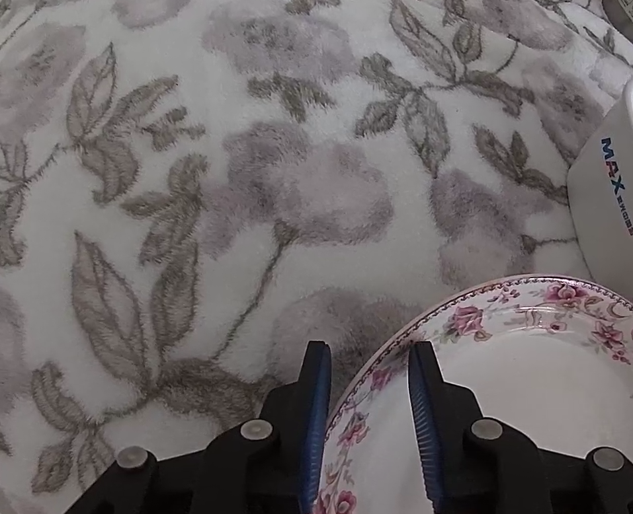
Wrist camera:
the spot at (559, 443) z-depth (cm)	13.2
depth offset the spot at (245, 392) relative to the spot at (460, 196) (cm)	-3.2
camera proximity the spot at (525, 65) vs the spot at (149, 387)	spot at (149, 387)
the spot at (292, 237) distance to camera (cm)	15.0
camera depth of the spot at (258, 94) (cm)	16.5
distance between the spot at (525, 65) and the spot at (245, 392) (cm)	22.3
